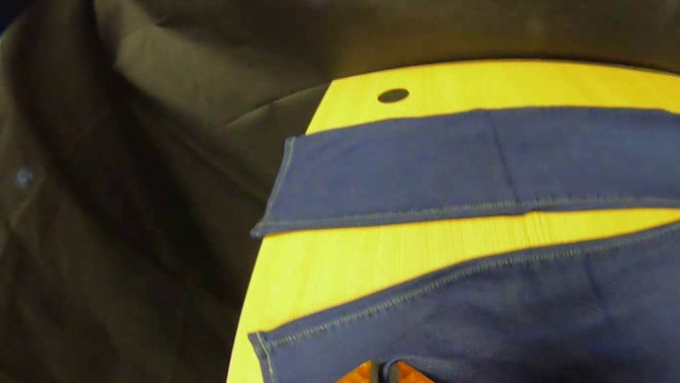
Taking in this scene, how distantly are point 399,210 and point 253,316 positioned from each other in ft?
0.597

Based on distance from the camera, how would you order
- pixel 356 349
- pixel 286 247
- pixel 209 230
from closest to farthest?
pixel 356 349, pixel 286 247, pixel 209 230

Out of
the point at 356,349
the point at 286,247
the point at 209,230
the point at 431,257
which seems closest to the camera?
the point at 356,349

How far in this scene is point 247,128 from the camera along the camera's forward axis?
2.260 ft

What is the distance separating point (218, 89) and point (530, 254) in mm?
646

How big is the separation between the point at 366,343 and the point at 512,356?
0.108m

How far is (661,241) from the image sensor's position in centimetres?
16.4

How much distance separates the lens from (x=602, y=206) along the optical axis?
219 millimetres

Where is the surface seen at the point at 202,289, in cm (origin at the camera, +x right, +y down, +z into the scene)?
(-31.8, 23.4, 63.5)

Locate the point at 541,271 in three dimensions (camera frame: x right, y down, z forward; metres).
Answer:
(0.153, 0.066, 0.198)

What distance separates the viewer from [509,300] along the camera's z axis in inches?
7.55

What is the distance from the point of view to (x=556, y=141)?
30.0cm

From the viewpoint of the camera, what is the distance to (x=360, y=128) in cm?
43.8

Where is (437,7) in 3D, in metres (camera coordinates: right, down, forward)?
(0.143, -0.366, 0.435)

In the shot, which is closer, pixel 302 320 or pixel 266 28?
pixel 302 320

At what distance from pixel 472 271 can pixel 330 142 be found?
0.940 feet

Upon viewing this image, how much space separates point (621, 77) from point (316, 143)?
58.6 centimetres

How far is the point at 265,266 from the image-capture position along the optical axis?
0.312m

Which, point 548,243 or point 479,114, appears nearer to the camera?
point 548,243

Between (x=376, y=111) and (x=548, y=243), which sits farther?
(x=376, y=111)

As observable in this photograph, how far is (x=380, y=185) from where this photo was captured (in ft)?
1.106

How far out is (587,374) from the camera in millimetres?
124

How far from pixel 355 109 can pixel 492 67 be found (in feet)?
0.889
